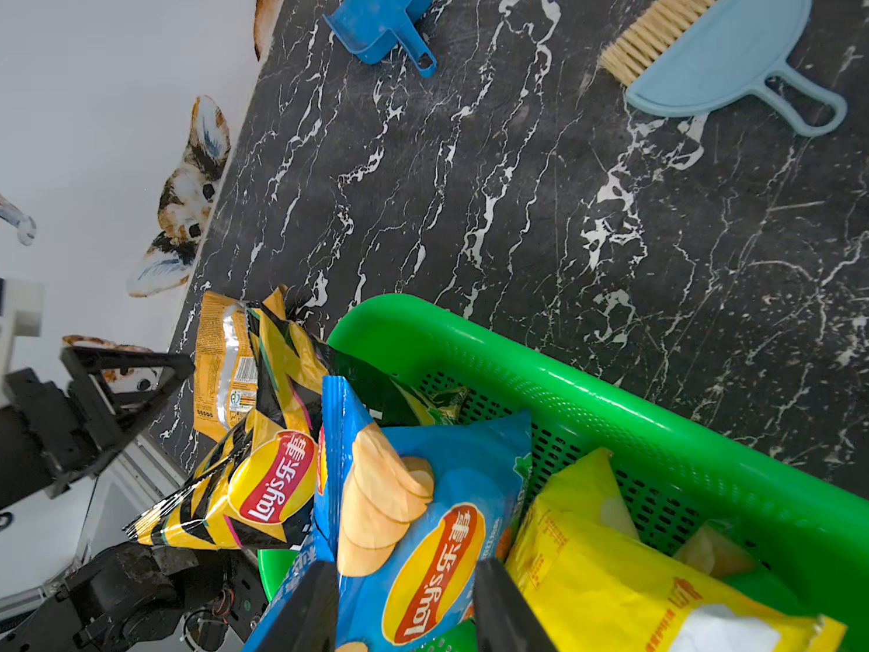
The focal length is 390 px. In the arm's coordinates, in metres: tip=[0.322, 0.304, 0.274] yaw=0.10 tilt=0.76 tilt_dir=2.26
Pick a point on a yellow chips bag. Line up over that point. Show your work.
Yellow chips bag: pixel (654, 634)
Spot straight below the gripper: (554, 466)
Error right in the image ≈ 0.054 m
Error up in the image ≈ -0.034 m
Image right, in the arm's axes = (cos(yaw), sin(yaw)) = (cos(0.10), sin(0.10)) = (0.995, 0.100)
Image up, in the arm's axes = (-sin(yaw), cos(yaw)) = (-0.100, 0.995)
Move = error right × image right + error up × image up = 0.054 × (0.995, 0.100) + (-0.034) × (-0.100, 0.995) = (0.057, -0.028) m
Target = tip + move = (0.322, 0.304) + (0.057, -0.028) = (0.379, 0.276) m
Length of the move = √(0.057² + (-0.028)²) = 0.064 m
Lined up before moving (within 0.02 m)? 0.064 ≥ 0.02, so no
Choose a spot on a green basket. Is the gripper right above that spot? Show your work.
Green basket: pixel (861, 565)
Spot straight below the gripper: (554, 466)
Error right in the image ≈ 0.144 m
Error up in the image ≈ -0.026 m
Image right, in the arm's axes = (cos(yaw), sin(yaw)) = (cos(0.10), sin(0.10)) = (0.995, 0.100)
Image up, in the arm's axes = (-sin(yaw), cos(yaw)) = (-0.100, 0.995)
Move = error right × image right + error up × image up = 0.144 × (0.995, 0.100) + (-0.026) × (-0.100, 0.995) = (0.146, -0.011) m
Target = tip + move = (0.322, 0.304) + (0.146, -0.011) = (0.468, 0.293) m
Length of the move = √(0.146² + (-0.011)²) = 0.146 m
Lined up (within 0.02 m)? 0.146 ≥ 0.02, so no
